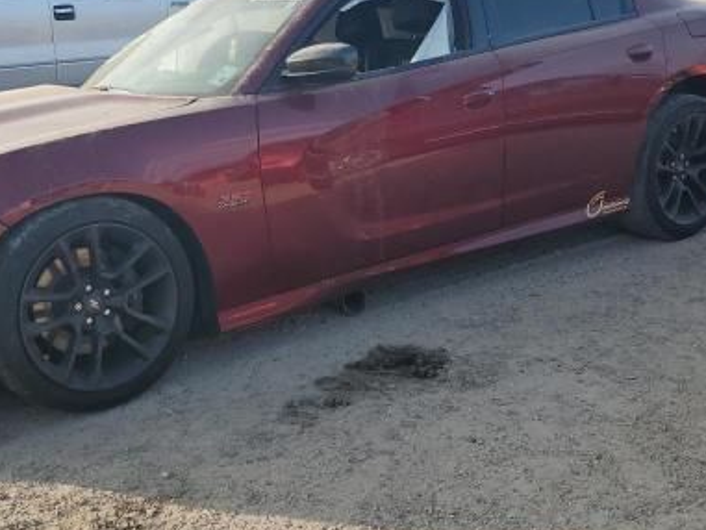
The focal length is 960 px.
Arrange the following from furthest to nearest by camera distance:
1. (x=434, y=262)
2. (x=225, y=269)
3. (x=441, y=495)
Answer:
(x=434, y=262) → (x=225, y=269) → (x=441, y=495)

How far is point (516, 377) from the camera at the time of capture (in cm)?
364

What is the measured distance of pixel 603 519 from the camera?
271cm

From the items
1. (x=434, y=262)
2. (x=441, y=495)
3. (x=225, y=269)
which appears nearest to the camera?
(x=441, y=495)

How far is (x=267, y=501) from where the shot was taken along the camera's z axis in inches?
112

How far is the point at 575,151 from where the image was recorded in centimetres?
463

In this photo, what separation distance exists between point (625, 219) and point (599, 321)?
1159mm

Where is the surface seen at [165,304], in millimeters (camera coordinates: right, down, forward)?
(-691, 147, 3499)

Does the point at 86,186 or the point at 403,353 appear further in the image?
the point at 403,353

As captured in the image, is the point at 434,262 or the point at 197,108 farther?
the point at 434,262

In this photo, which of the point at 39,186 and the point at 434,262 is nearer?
the point at 39,186

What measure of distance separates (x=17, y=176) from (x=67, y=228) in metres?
0.24

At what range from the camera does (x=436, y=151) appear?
13.4ft

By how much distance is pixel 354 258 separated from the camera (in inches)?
156

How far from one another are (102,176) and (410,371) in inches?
54.1

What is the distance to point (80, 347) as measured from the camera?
336cm

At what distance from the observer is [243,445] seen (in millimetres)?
3193

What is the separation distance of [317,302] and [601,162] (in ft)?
5.63

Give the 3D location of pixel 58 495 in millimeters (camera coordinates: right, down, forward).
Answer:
(-907, 711, 2895)

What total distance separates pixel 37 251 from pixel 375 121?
1.45 meters

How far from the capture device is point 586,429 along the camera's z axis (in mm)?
3215

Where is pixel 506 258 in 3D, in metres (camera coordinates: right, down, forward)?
(0.80, -0.03, 5.10)

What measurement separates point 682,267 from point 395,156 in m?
1.75
